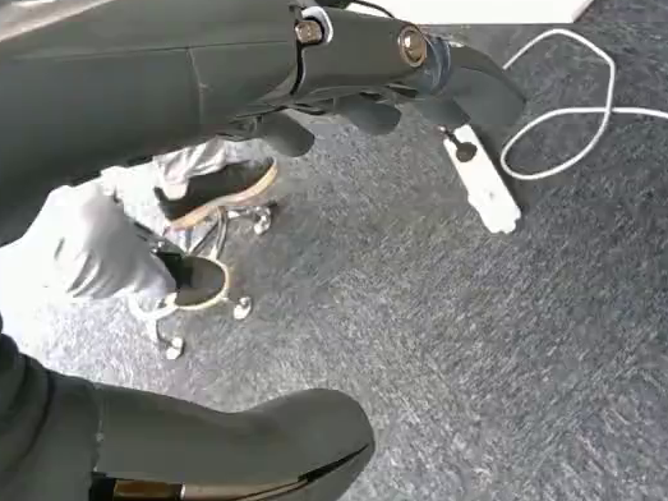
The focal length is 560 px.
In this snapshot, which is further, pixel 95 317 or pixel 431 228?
pixel 95 317

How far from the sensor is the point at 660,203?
62.4 cm

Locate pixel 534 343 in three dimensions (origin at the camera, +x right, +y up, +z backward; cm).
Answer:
(22.9, -10.6, -62.3)

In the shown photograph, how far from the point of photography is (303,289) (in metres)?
0.898

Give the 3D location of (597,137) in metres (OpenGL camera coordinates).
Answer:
(0.351, 0.150, -0.722)

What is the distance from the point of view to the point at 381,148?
0.971 meters

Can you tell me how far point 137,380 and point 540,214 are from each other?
770 millimetres

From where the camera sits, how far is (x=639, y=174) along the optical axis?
0.659 meters

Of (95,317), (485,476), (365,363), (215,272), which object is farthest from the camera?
(95,317)

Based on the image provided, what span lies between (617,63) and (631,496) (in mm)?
582

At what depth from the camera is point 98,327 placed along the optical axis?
3.954ft

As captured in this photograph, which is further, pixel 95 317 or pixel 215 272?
pixel 95 317

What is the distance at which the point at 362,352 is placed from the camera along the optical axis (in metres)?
0.760

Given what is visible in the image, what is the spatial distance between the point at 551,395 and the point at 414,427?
0.542 ft

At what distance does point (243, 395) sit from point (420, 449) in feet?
1.072

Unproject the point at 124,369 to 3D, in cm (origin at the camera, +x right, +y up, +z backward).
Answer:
(-39.8, -22.8, -107.4)

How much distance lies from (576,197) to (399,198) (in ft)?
0.905

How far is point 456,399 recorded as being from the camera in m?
0.642

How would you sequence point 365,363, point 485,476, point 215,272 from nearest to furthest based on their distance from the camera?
1. point 485,476
2. point 365,363
3. point 215,272

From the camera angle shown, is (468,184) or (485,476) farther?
(468,184)

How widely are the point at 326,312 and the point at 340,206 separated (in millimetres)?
202

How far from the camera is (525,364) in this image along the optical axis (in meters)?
0.616

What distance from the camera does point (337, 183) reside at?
99.0 centimetres
